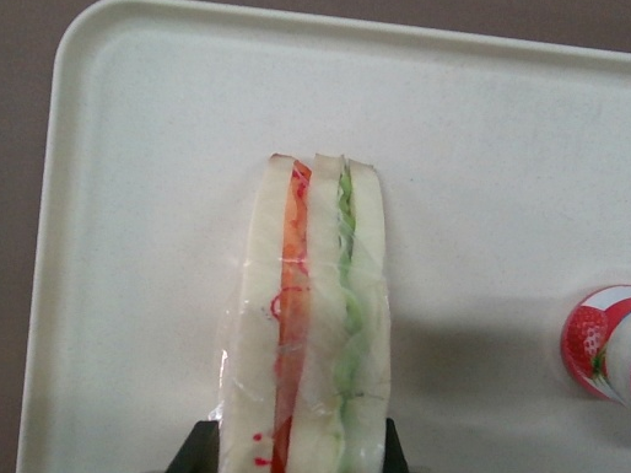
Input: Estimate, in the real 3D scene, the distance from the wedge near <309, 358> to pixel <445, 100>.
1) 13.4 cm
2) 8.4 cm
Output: 1)
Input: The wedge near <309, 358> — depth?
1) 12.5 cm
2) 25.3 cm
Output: 1)
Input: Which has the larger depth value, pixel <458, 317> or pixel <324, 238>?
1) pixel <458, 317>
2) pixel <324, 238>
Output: 1)
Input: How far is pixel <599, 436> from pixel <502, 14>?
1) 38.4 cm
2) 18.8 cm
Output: 2)
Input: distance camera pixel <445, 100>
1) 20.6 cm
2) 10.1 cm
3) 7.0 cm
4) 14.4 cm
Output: 1)
